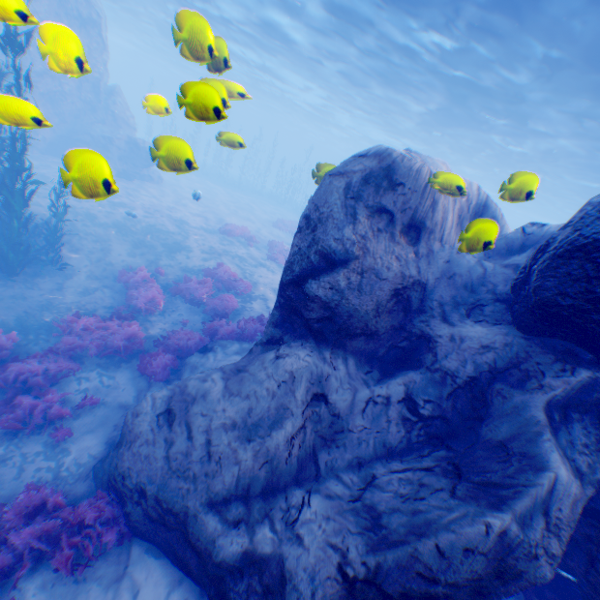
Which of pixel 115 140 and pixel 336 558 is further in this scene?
pixel 115 140

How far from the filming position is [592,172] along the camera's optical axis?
881 inches

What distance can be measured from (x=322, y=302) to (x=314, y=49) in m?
23.0

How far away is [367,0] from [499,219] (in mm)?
12724

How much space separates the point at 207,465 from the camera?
5.05 meters

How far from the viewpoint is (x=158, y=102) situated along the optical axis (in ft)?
17.0

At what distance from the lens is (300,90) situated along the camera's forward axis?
1319 inches

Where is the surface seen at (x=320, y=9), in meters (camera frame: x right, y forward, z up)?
(1.04, 15.46, 14.55)

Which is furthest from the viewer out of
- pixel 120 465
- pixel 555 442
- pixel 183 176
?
pixel 183 176

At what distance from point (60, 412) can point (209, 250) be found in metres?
10.7

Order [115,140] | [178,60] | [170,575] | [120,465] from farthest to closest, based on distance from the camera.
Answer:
1. [178,60]
2. [115,140]
3. [120,465]
4. [170,575]

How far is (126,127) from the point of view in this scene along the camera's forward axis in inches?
988

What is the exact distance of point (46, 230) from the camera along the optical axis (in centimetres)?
1295

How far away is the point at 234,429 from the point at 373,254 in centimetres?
387

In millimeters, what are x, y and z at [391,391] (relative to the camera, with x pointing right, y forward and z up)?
(1641, 5573, -1643)

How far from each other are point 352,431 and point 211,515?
2.58m

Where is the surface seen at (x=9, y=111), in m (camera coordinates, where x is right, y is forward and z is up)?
(-3.26, 3.45, 2.11)

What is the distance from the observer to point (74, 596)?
4.91m

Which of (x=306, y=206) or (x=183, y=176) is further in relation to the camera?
(x=183, y=176)

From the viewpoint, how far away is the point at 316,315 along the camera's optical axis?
561 cm

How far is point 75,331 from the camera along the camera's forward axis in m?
9.35

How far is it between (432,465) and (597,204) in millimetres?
4183

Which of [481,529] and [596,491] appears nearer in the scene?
[481,529]
